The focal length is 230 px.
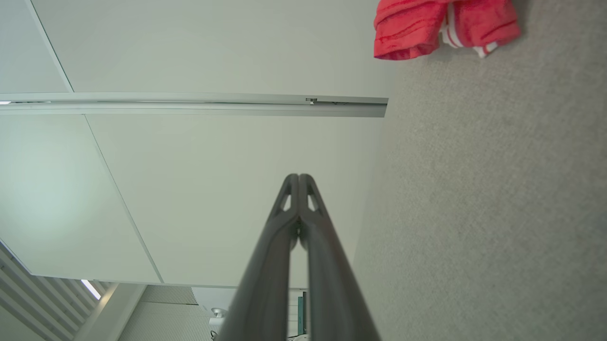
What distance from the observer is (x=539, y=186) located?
5.31 inches

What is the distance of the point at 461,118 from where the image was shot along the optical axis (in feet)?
0.67

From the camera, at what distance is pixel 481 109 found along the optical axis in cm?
18.0

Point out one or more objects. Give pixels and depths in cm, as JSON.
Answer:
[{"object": "garment", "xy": [426, 28], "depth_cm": 16.5}]

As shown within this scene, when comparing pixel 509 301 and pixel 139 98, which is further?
pixel 139 98

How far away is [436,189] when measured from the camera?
0.786ft

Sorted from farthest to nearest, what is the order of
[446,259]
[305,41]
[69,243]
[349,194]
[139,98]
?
[69,243], [349,194], [139,98], [305,41], [446,259]

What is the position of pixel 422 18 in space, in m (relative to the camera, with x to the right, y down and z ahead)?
(0.088, -0.111, 0.169)

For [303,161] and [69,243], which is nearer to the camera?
[303,161]

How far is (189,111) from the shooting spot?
75.8cm

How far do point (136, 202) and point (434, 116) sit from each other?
1.12 metres

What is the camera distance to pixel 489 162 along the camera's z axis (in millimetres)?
172

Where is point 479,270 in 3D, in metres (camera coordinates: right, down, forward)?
(0.140, 0.081, 0.181)

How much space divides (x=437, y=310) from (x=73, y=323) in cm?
400.5

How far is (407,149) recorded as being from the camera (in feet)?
1.02

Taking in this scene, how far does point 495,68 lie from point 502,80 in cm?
1.3

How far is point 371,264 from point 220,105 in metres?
0.64

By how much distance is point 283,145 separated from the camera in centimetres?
82.4
